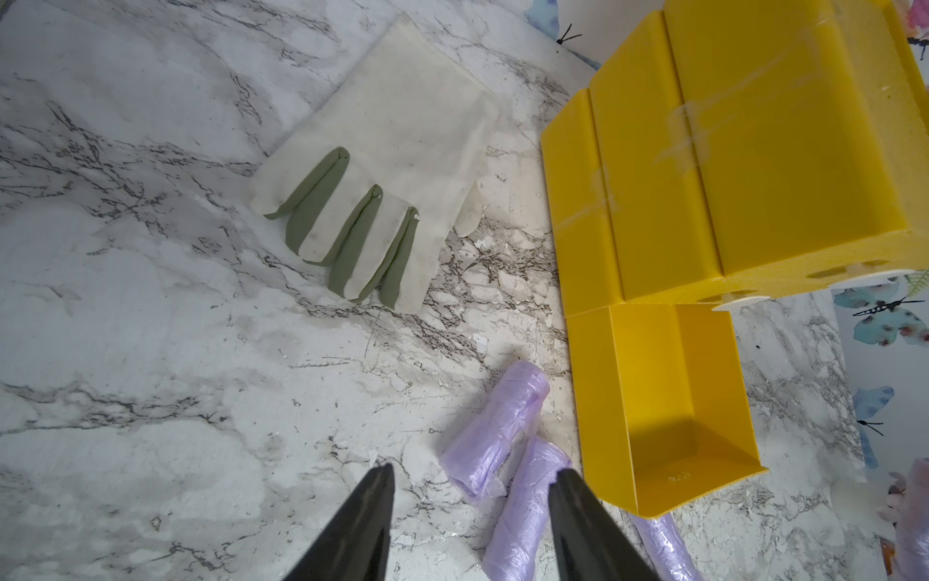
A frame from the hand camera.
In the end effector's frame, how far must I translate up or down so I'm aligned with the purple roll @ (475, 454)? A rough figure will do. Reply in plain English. It's 5 in down.
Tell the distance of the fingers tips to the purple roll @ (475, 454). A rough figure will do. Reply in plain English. Roughly 6 in.
